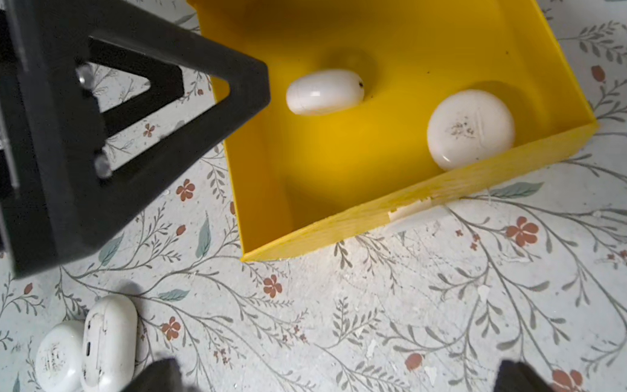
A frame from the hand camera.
> Estimate how far from the lens the surface at (595,171) is.
~218 millimetres
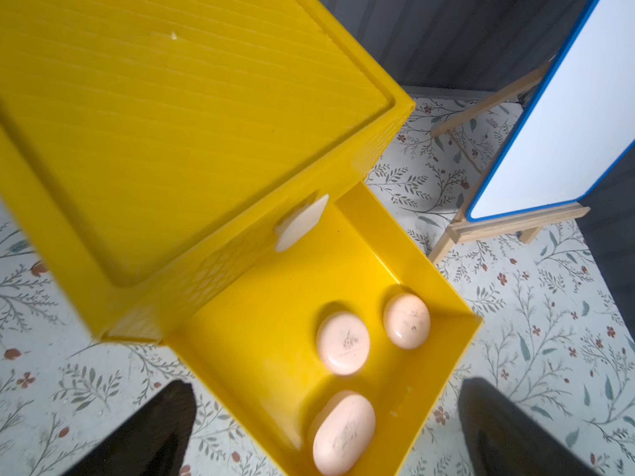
> Estimate how far from the lens the surface at (616,399) is.
~390 millimetres
